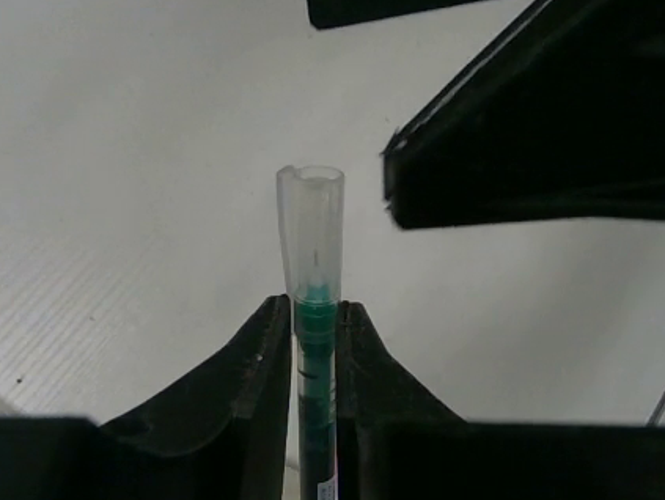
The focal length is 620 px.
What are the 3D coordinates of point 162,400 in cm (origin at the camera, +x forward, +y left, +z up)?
(8.8, 2.4, -2.1)

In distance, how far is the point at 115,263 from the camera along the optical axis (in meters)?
0.31

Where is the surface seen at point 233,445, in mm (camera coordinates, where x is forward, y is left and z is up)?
(71, 11, -23)

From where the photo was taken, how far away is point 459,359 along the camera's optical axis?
32.9cm

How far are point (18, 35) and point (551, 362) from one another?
341 mm

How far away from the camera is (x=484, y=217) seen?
7.9cm

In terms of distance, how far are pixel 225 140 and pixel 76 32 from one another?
10.3cm

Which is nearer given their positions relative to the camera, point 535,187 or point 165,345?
point 535,187

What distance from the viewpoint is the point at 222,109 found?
1.116 feet

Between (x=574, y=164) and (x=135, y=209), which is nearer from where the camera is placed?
(x=574, y=164)

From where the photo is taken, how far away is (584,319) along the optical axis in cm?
34.6

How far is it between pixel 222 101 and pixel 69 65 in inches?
3.31

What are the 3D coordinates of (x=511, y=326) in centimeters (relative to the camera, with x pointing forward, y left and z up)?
(33.8, -9.9, -4.2)

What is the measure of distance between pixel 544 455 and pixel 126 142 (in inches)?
12.78

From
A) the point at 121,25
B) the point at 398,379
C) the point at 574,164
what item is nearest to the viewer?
the point at 574,164

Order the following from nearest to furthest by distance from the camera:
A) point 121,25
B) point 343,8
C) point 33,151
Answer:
point 343,8 < point 33,151 < point 121,25

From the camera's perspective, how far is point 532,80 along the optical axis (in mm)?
69

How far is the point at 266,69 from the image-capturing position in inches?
13.79

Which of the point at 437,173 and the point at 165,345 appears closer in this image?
the point at 437,173

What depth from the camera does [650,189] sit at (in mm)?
78

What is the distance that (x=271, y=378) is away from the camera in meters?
0.10

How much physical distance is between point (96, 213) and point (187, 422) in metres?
0.26

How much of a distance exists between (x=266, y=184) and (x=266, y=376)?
24.3 cm
